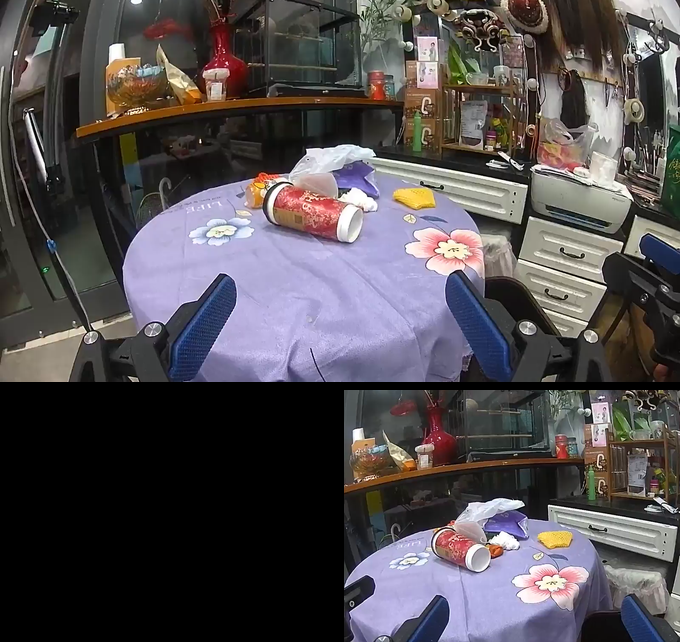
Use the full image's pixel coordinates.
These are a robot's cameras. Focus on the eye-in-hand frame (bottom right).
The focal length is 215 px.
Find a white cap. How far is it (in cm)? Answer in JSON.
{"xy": [478, 559], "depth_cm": 47.5}
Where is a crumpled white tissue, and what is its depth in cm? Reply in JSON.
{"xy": [508, 540], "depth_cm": 61.4}
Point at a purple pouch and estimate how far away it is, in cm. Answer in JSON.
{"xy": [506, 523], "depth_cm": 67.7}
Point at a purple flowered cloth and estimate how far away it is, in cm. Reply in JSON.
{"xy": [471, 596], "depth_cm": 38.4}
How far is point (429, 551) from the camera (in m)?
0.638
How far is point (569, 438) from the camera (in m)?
1.333
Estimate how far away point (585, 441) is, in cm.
125.3
